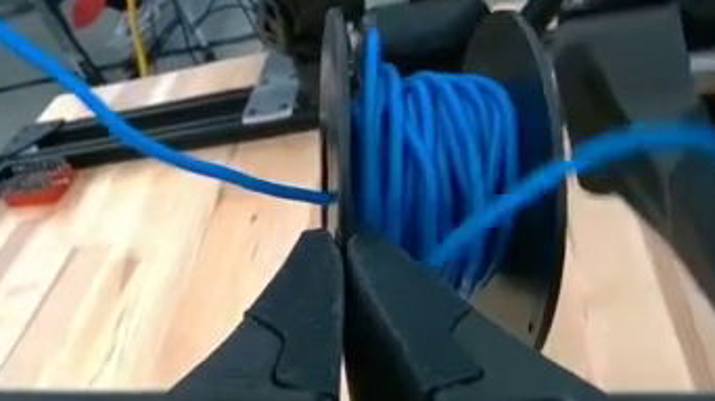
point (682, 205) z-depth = 6.3 inches
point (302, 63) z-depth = 23.8 inches
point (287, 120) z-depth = 24.7 inches
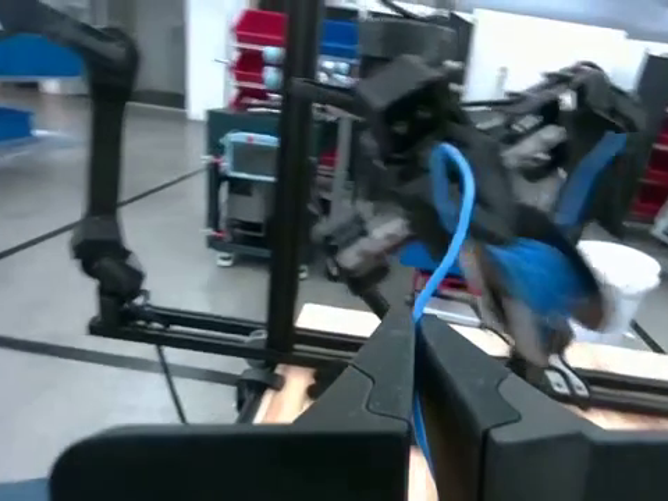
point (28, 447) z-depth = 54.7 inches
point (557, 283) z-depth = 7.4 inches
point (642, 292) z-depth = 62.0 inches
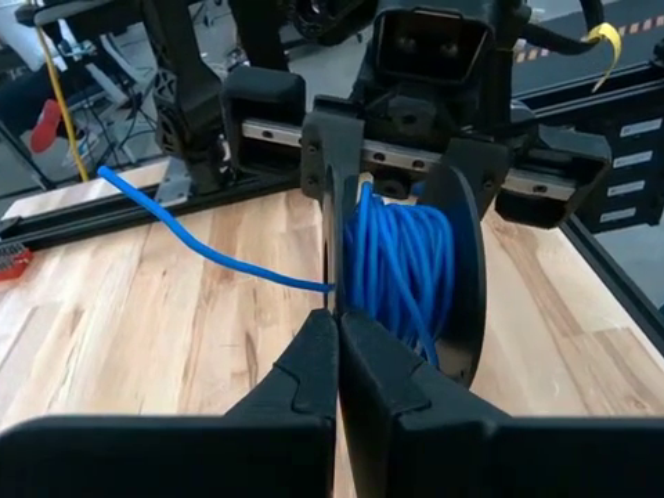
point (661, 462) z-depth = 1.5 inches
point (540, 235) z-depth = 17.4 inches
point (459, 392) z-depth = 2.6 inches
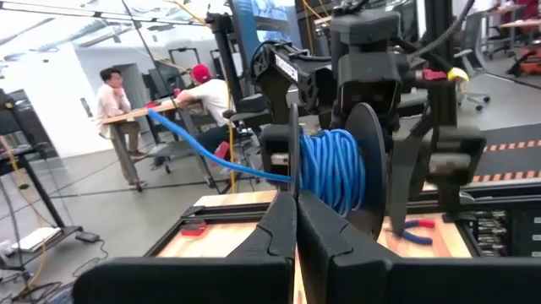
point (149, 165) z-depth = 181.8 inches
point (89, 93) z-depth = 203.4 inches
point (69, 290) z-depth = 78.8 inches
